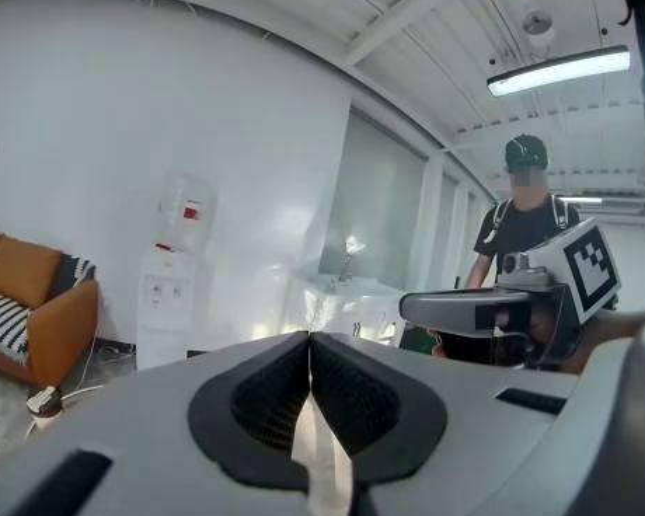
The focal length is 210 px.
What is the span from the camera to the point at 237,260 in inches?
58.02

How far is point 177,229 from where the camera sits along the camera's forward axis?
102.0cm

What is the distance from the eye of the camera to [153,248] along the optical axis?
99.1cm

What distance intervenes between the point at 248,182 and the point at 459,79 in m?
2.322

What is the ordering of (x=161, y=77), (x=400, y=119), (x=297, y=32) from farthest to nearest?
(x=400, y=119), (x=297, y=32), (x=161, y=77)

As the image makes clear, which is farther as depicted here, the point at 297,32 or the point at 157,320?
the point at 297,32

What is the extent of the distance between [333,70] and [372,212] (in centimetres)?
155.1

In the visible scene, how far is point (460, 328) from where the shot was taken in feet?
0.474

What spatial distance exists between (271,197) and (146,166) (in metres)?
0.914

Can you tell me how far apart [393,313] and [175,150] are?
6.788ft

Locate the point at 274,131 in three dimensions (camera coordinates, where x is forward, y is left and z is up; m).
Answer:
(1.437, 0.373, 0.988)

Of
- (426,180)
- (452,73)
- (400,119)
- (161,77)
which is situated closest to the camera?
(161,77)

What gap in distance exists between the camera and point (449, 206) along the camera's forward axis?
3266 millimetres

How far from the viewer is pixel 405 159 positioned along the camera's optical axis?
98.91 inches

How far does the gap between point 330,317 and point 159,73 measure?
2.112 m

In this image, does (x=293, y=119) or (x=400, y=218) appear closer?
(x=293, y=119)

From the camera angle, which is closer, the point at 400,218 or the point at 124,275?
the point at 124,275

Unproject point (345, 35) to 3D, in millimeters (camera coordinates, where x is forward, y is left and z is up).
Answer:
(1298, -251, 1989)

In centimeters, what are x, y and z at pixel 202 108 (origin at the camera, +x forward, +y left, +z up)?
(113.3, 84.8, 104.4)

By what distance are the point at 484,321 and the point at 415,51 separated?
236.5cm

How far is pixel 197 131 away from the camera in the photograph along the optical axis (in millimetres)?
1154

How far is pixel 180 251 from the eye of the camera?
108.0cm

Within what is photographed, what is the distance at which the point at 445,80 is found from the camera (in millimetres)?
1577
